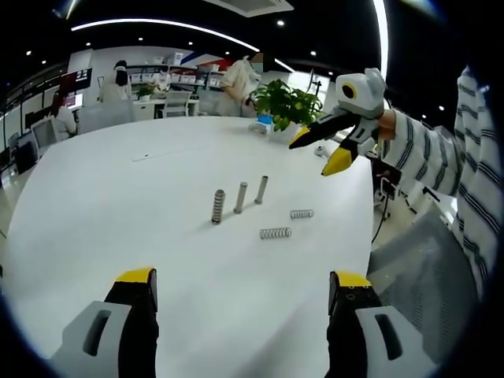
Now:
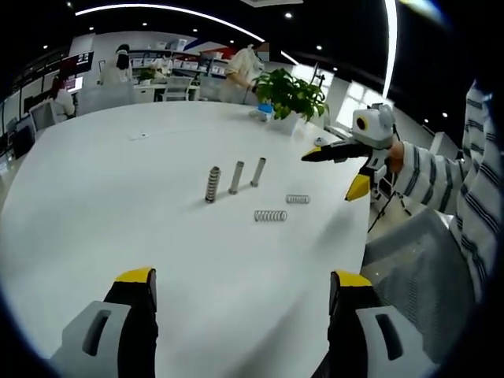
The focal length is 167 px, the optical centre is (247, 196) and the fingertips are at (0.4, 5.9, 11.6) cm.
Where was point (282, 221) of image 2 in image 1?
[287, 238]
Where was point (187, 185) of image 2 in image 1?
[192, 206]
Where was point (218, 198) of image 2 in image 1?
[224, 219]
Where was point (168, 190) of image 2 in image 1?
[174, 212]
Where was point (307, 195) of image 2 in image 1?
[311, 209]
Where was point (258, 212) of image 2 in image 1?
[263, 230]
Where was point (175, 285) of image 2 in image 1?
[182, 302]
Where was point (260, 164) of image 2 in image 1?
[263, 182]
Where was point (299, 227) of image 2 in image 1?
[304, 241]
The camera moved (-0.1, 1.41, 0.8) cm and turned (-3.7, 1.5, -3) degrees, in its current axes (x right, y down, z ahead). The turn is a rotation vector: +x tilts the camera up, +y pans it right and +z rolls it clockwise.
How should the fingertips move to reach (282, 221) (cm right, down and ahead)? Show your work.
Same point in image 1: (287, 238)
Lens distortion: small
With the camera's turn undone = (287, 238) rotated by (3.7, -1.5, 3) degrees = (280, 228)
Parallax in y = 228 - 221 = 7 px, too small to triangulate
Estimated depth ≈ 26.4 cm
Right of the camera ≈ 5.7 cm
Down from the camera ≈ 4.1 cm
From the fingertips = (right, down, depth) - fingertips = (5.7, 4.1, 26.4) - (0.4, 5.9, 11.6) = (5.3, -1.8, 14.8) cm
Between the fingers? no
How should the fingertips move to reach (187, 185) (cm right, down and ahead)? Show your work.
Same point in image 1: (192, 206)
Lens distortion: small
With the camera's turn undone = (192, 206) rotated by (3.7, -1.5, 3) degrees = (187, 192)
Parallax in y = 192 - 185 = 7 px, too small to triangulate
Estimated depth ≈ 27.1 cm
Right of the camera ≈ -10.2 cm
Down from the camera ≈ -1.8 cm
From the fingertips = (right, down, depth) - fingertips = (-10.2, -1.8, 27.1) - (0.4, 5.9, 11.6) = (-10.6, -7.7, 15.5) cm
Between the fingers? no
